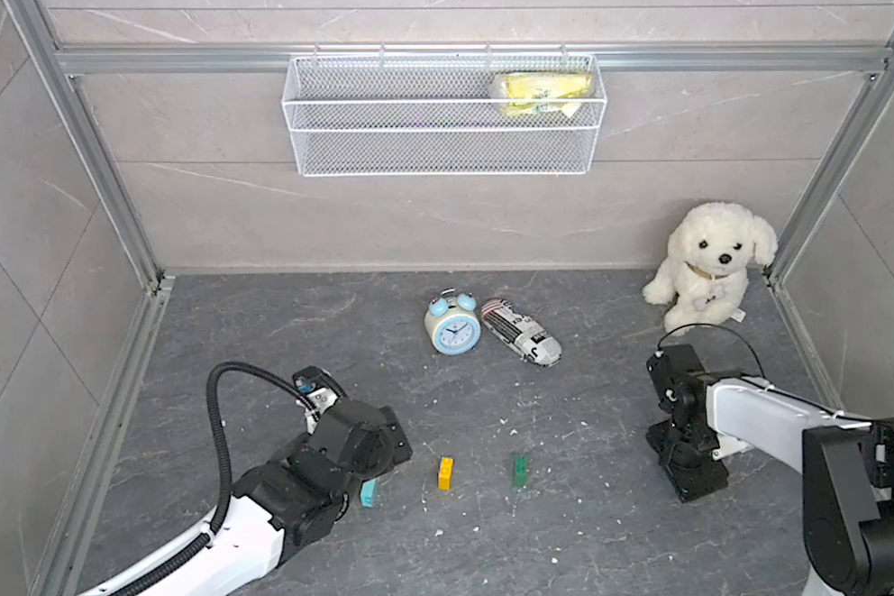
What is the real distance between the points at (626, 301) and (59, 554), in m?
0.994
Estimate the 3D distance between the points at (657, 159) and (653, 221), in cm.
13.2
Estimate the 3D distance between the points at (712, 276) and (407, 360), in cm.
51.5
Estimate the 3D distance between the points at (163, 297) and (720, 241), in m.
0.970
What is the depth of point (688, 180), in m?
1.120
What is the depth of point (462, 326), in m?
1.071
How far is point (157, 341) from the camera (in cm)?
114.1
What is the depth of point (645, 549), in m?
0.899
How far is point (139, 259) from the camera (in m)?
1.218
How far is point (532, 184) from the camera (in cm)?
112.2
